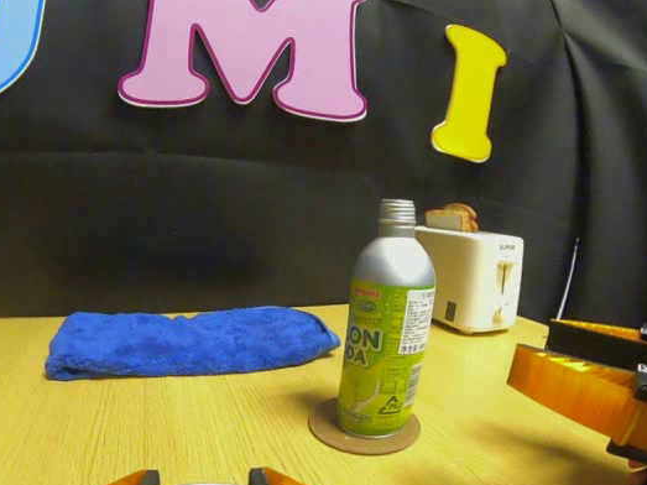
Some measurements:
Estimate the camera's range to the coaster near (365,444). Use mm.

254 mm.

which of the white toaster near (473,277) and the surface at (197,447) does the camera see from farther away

The white toaster near (473,277).

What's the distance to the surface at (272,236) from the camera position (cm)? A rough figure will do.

59 cm.

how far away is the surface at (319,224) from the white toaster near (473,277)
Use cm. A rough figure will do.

25 cm.

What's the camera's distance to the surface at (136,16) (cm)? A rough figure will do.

44 cm.

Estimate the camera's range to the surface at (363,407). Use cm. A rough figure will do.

26 cm.

